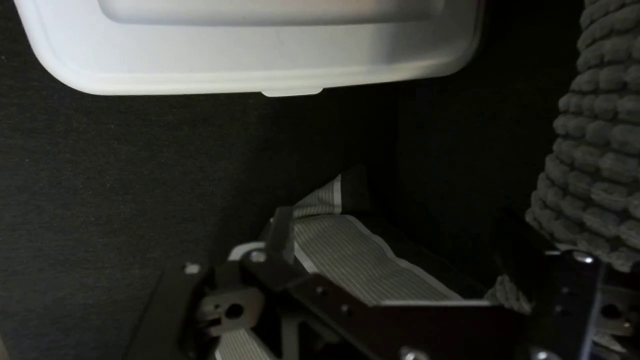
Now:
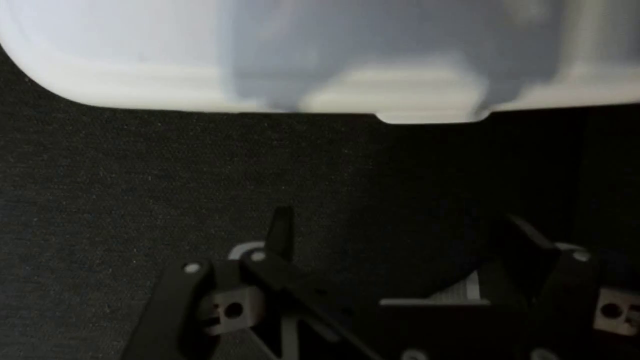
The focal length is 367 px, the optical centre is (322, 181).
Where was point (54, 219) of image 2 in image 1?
[40, 159]
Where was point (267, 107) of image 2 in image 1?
[200, 90]
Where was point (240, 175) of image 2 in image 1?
[178, 120]
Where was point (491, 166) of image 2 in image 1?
[348, 106]
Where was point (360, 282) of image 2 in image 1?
[268, 187]
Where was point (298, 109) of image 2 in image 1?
[218, 90]
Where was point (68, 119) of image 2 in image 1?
[41, 85]
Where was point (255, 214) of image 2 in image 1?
[192, 147]
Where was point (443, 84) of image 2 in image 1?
[295, 75]
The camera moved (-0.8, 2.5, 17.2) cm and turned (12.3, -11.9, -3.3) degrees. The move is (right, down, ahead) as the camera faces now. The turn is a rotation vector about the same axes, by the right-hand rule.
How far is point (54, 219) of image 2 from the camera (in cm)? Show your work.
Match in image 1: (40, 159)
Lens distortion: small
Corrected for the turn = (40, 159) rotated by (-12.3, 11.9, 3.3) degrees = (144, 224)
Shift in x = 144 - 54 = 90 px
Pixels from centre = 144 - 322 = -178 px
Depth = (focal length · move right - pixels from centre · move ahead) / shift = (367 · (-0.8) - (-178) · 17.2) / 90 = (-293.6 - (-3061.6)) / 90 = 2768 / 90 = 30.8 cm
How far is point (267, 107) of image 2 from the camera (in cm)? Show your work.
Match in image 1: (200, 90)
Lens distortion: small
Corrected for the turn = (200, 90) rotated by (-12.3, 11.9, 3.3) degrees = (286, 169)
Shift in y = 169 - 107 = 62 px
Pixels from centre = 169 - 181 = -12 px
Depth = (focal length · move down - pixels from centre · move ahead) / shift = (367 · 2.5 - (-12) · 17.2) / 62 = (917.5 - (-206.4)) / 62 = 1123.9 / 62 = 18.1 cm
